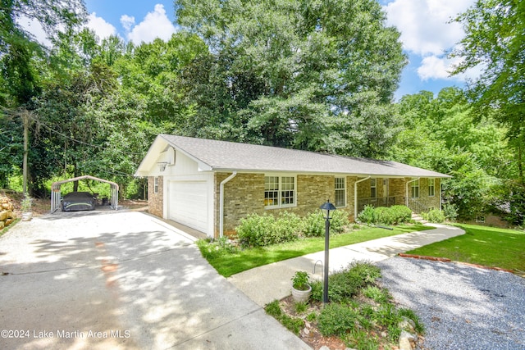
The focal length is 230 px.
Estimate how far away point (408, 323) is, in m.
3.36
